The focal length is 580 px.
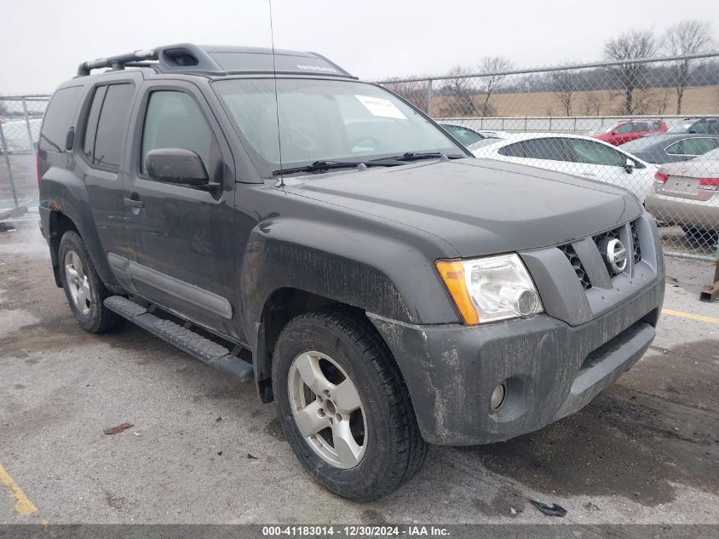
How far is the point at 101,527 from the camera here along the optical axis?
8.10 feet

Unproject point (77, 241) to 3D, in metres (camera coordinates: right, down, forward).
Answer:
(-2.18, -0.22, 4.52)

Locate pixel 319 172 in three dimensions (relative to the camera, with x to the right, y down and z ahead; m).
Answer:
(-0.20, -0.50, 3.00)

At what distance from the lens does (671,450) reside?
2940 mm

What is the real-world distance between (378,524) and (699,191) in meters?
6.26

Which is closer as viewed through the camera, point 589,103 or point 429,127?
point 429,127

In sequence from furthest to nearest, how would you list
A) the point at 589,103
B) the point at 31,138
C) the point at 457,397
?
the point at 31,138, the point at 589,103, the point at 457,397

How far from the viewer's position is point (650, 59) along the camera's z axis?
5.87 meters

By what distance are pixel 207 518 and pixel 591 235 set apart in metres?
2.04

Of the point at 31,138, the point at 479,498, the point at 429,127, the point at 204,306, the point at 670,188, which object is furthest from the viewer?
the point at 31,138

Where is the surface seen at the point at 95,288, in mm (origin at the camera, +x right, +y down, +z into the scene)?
(-2005, 143, 4435)

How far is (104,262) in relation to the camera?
4216 millimetres

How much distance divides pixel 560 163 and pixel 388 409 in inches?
274

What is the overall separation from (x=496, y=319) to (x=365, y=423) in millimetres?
701

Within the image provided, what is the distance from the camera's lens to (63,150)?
4.54m

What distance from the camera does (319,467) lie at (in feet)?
8.72

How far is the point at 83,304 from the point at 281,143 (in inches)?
106

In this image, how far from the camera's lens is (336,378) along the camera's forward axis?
102 inches

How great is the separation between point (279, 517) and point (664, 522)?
1.61 m

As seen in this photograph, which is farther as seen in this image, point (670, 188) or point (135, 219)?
point (670, 188)

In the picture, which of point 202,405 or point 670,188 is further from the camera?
point 670,188

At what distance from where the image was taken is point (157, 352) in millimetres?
4376

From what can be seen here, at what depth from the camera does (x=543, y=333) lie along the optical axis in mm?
2105
